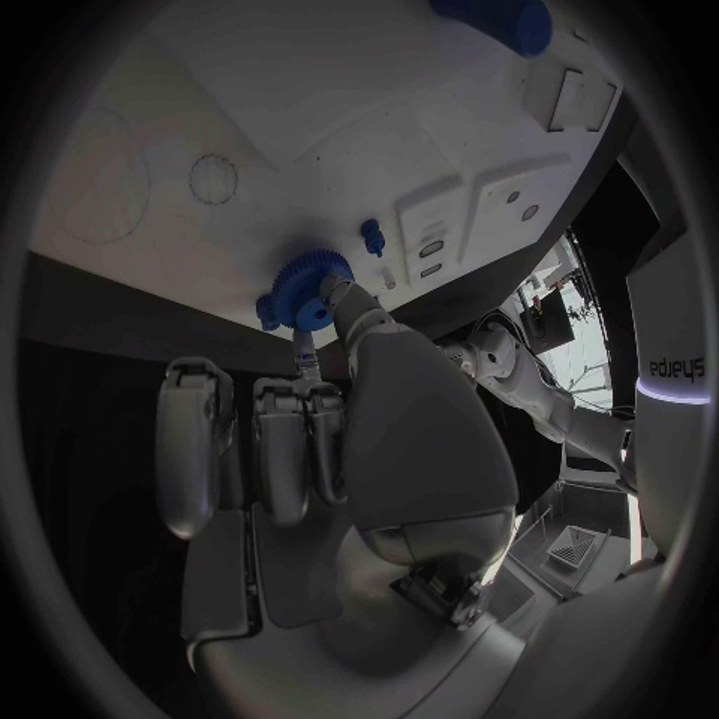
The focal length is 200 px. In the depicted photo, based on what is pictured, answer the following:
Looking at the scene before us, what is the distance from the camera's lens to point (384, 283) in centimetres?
21.3

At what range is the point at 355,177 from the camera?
9.5 cm

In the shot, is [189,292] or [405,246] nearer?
[189,292]

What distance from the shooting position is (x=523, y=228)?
6.60 inches

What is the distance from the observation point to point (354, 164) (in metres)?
0.09

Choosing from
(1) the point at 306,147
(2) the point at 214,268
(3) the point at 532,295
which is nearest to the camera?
(1) the point at 306,147

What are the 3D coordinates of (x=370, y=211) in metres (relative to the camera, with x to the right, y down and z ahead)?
(0.010, -0.079, 0.121)

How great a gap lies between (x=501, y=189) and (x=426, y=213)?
2.74 inches

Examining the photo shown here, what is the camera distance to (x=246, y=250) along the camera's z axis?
11.0 centimetres

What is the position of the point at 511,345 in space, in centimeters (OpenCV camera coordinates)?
(29.1, -2.0, 30.9)

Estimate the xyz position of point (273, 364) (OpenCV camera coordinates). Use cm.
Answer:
(-13.8, 0.8, 32.0)

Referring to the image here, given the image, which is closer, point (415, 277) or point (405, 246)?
point (405, 246)

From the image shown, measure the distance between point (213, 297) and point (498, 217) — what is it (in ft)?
0.84

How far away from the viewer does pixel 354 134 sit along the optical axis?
7.2cm

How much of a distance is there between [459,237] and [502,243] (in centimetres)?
9.0

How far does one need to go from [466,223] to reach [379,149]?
4.50 inches

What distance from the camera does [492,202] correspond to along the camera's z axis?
0.412ft

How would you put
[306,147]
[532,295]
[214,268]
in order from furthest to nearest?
[532,295] → [214,268] → [306,147]

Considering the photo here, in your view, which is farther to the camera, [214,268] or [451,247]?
[451,247]

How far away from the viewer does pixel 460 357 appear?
33.1 centimetres

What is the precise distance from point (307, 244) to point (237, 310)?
0.268 ft

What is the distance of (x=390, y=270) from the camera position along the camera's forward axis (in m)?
0.19

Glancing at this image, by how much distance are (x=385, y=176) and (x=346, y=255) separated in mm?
63
